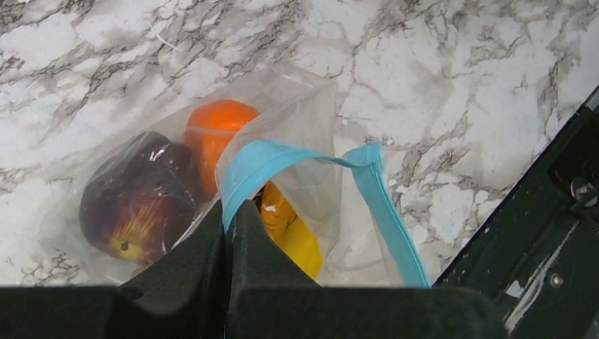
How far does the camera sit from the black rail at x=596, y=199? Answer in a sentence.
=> Measured from the camera, the black rail at x=596, y=199 is 46.1cm away.
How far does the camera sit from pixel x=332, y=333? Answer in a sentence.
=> Measured from the camera, pixel x=332, y=333 is 3.3cm away.
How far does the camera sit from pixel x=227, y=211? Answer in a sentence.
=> Measured from the camera, pixel x=227, y=211 is 12.7cm away.
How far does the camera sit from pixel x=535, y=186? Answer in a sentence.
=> Measured from the camera, pixel x=535, y=186 is 45.1cm away.
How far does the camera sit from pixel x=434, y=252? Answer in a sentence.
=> Measured from the camera, pixel x=434, y=252 is 39.3cm away.
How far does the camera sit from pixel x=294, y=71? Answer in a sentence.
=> Measured from the camera, pixel x=294, y=71 is 39.8cm away.
